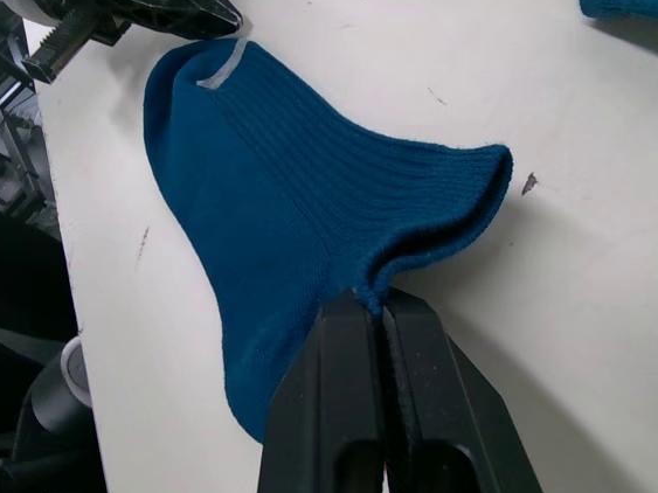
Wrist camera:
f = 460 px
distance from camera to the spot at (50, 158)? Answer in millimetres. About 276 mm
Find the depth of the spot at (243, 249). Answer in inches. About 6.1 in
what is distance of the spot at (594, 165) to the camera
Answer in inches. About 4.7 in
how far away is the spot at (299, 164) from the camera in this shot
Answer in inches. About 6.3 in
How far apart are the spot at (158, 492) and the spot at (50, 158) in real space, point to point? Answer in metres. About 0.220 m
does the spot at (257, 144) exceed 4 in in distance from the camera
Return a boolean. True
